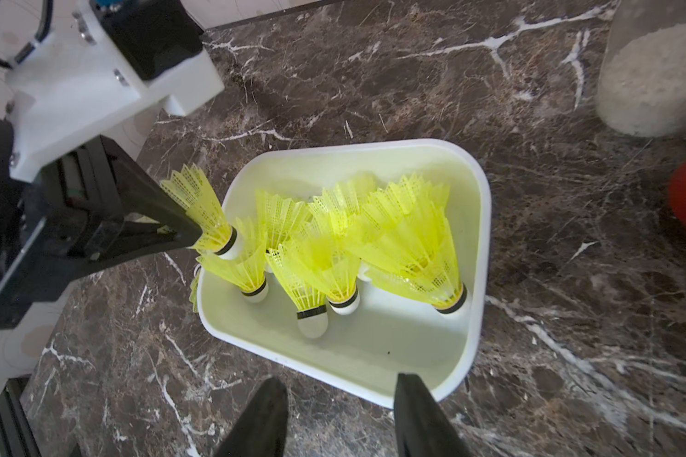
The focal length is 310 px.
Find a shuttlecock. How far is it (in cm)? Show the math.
Pixel: (313, 321)
Opposite edges: (284, 252), (322, 334)
Apparent size = sqrt((322 - 284)^2 + (334 - 252)^2) = 90 px
Actual size: about 7.4 cm
Distance from the camera = focal length * actual size / apparent size = 310 * 7.4 / 90 = 25.5 cm
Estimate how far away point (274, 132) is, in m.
0.42
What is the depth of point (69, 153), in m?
0.14
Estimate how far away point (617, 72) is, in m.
0.20
